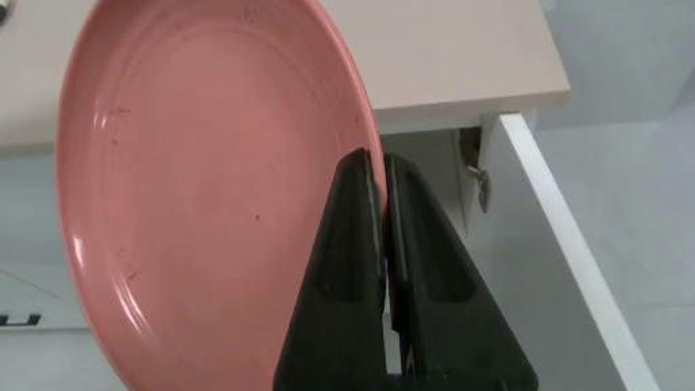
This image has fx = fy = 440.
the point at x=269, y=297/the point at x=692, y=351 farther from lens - The point at x=692, y=351
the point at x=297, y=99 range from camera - 6 inches
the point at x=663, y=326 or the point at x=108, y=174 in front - The point at x=108, y=174
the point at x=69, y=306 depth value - 34 inches
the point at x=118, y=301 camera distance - 8 inches
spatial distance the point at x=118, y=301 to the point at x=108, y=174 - 2 inches
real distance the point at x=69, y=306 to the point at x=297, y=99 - 36 inches
